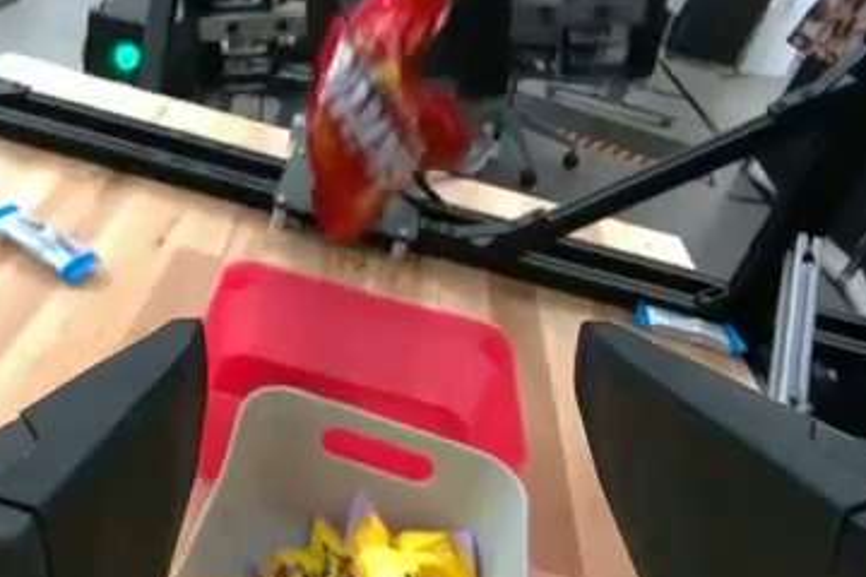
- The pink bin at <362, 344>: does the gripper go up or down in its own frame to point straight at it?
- down
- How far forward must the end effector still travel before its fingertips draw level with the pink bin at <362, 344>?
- 34.9 cm
